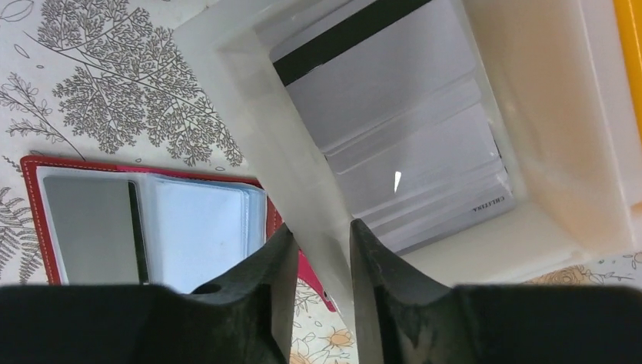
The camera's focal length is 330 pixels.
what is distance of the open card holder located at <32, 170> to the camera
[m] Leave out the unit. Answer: 0.204
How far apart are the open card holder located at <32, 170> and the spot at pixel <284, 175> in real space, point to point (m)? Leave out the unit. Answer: 0.178
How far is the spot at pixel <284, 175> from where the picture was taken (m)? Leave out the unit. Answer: 0.131
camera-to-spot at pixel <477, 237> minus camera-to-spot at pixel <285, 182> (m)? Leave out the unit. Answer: 0.059
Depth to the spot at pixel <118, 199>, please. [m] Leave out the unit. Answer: 0.204
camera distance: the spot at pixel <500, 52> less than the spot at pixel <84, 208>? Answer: Yes
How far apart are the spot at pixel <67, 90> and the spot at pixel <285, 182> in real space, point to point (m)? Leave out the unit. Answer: 0.153
